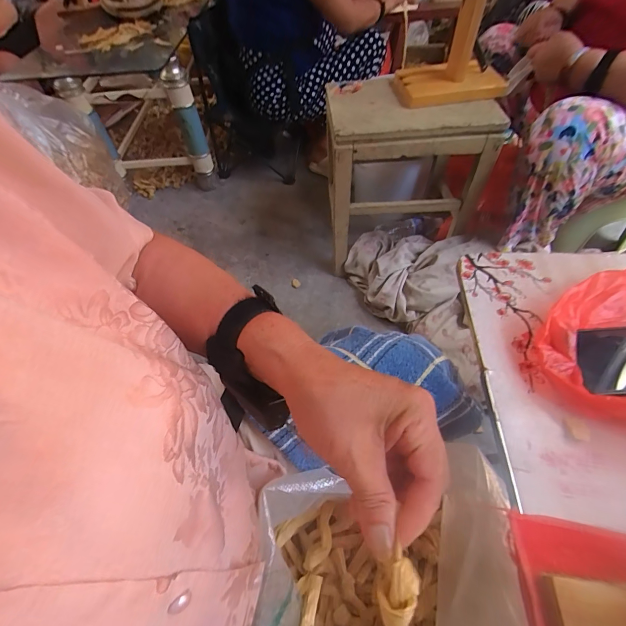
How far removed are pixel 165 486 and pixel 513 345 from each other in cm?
36.2

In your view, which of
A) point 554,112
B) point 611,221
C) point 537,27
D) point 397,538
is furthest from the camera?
point 611,221

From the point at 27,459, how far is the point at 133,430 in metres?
0.041

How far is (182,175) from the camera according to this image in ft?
5.017

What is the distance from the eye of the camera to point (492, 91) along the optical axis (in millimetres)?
818

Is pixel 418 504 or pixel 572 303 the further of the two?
pixel 572 303

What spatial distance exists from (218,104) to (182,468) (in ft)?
4.799

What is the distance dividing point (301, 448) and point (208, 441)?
0.569 ft

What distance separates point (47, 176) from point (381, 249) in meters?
0.954

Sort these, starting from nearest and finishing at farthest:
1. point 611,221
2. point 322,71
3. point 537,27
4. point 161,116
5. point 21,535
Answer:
point 21,535
point 537,27
point 611,221
point 322,71
point 161,116

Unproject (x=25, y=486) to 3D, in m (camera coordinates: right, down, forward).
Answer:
(-0.101, 0.061, 0.123)

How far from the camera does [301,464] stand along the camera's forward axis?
14.68 inches

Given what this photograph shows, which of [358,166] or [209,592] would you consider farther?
[358,166]

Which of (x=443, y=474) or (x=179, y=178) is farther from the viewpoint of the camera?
(x=179, y=178)

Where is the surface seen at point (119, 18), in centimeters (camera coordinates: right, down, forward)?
(-71.2, -108.7, 129.8)

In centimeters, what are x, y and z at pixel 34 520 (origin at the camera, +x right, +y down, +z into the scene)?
(-9.8, 7.3, 12.4)

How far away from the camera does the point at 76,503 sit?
0.134 m

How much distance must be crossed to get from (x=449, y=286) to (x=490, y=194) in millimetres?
339

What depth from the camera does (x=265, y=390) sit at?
0.870 feet

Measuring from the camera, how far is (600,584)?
9.47 inches

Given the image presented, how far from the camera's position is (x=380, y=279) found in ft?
3.207

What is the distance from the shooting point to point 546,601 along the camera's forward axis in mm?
247

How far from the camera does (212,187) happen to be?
143.5 centimetres
